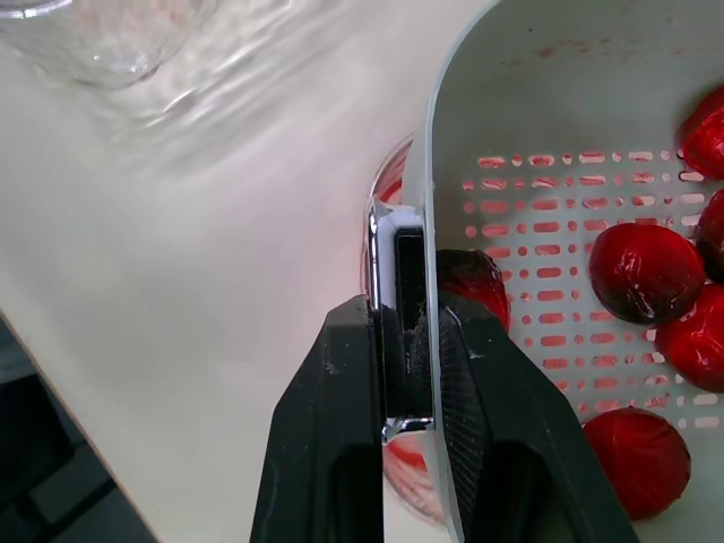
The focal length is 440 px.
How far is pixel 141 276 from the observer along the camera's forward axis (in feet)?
0.71

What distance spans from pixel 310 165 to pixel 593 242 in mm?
135

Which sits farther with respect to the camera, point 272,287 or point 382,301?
point 272,287

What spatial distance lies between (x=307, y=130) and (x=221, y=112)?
0.145ft

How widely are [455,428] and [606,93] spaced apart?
0.13 meters

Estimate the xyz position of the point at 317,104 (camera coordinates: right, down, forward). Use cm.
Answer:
(-2.3, -8.6, 22.6)

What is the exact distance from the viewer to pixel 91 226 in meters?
0.22

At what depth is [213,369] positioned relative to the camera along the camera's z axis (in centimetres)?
21.6

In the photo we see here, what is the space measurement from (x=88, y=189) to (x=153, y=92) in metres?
0.06

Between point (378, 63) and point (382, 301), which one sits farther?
point (378, 63)

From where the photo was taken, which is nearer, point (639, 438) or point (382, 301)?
point (382, 301)

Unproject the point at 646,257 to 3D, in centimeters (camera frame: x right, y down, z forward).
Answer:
(9.2, -0.5, 14.1)

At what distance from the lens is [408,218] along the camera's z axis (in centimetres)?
8.3

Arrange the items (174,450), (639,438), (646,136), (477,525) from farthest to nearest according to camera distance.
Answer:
1. (174,450)
2. (646,136)
3. (639,438)
4. (477,525)

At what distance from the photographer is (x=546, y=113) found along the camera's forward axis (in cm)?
14.4

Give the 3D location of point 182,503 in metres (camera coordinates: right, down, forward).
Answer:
(-0.087, 0.112, 0.211)

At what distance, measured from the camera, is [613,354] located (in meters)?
0.16

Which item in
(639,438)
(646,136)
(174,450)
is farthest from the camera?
(174,450)

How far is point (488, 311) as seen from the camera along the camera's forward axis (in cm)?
7.8

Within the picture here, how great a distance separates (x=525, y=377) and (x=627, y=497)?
9.0 centimetres

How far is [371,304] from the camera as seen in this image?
0.08m

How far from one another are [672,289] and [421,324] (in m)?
0.11

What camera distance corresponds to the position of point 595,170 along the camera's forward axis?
6.27 inches
